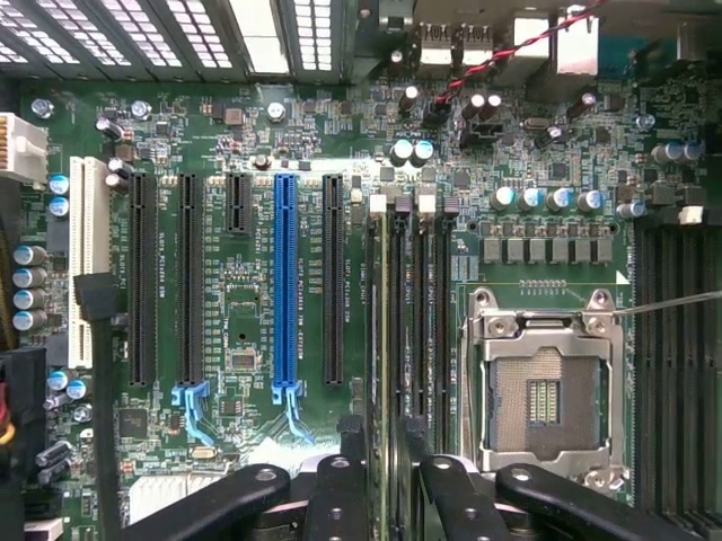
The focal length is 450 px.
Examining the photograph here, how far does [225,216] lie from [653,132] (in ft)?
0.670

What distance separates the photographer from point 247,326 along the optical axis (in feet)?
0.646

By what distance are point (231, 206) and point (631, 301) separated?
0.187 meters

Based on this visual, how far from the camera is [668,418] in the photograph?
8.07 inches

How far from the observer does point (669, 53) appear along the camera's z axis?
18.8cm

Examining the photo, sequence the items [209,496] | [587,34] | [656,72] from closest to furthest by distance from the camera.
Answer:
1. [209,496]
2. [587,34]
3. [656,72]

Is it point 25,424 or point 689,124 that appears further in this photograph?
point 689,124

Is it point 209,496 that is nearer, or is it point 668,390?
point 209,496

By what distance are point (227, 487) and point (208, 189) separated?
0.139 metres

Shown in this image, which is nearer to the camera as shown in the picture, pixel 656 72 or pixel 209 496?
pixel 209 496

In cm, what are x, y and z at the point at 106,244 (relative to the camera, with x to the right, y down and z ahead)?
(-10.9, -1.4, 19.0)

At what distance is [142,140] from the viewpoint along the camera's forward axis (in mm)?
195

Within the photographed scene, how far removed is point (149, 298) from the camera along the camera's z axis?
0.633 feet

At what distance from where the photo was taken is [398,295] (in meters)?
0.198

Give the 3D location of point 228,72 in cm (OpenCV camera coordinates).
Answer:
(-5.6, -8.7, 18.9)

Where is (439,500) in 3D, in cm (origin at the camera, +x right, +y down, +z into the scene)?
(1.6, 4.6, 9.1)

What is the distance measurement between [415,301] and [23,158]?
0.563ft

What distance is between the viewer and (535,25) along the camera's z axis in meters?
0.177

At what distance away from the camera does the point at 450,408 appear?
0.200 m

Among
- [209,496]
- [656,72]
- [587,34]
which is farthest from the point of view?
[656,72]

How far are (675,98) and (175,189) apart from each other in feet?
0.778

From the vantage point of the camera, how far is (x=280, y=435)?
0.197 metres

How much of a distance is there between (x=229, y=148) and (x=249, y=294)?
66 mm
